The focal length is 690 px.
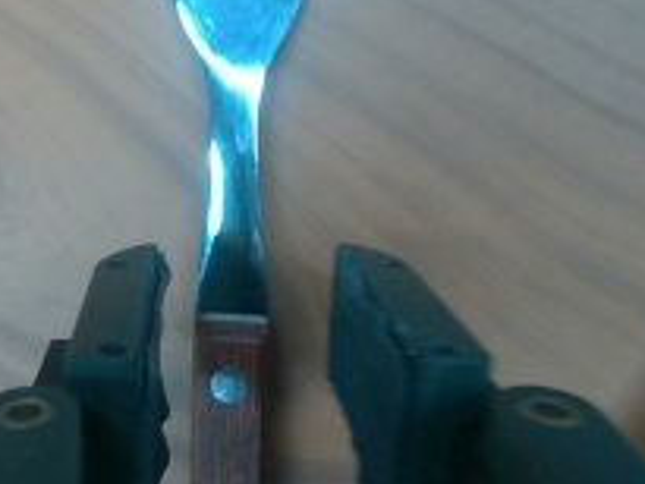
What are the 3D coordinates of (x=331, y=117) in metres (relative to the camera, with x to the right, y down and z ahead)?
(0.001, -0.021, 0.120)

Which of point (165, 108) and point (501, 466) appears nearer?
point (501, 466)

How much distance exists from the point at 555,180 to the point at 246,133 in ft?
0.168

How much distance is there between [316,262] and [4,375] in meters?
0.063

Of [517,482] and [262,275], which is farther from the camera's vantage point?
[262,275]

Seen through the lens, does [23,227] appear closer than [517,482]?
No

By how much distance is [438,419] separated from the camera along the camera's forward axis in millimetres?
75

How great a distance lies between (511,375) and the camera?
0.410 ft

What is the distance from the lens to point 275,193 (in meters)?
0.121

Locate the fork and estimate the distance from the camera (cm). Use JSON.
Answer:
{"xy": [237, 26], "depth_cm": 11.5}

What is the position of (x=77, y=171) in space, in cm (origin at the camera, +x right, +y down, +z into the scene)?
(-4.5, -1.3, 11.9)

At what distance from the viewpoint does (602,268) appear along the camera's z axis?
124 millimetres

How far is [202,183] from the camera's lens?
12.0 centimetres

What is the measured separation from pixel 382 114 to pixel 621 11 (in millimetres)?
40

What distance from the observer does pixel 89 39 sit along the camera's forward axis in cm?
11.7

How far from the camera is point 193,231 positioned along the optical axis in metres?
0.121

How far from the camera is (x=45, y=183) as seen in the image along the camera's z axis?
4.69 inches

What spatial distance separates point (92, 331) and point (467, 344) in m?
0.041
